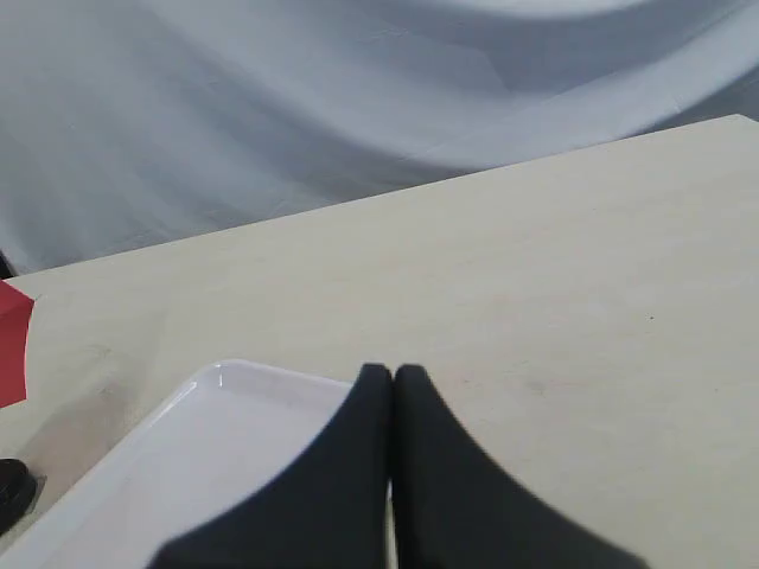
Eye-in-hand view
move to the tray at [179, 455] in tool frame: Left by 12.9 centimeters; down by 18.2 centimeters; forward by 21.9 centimeters.
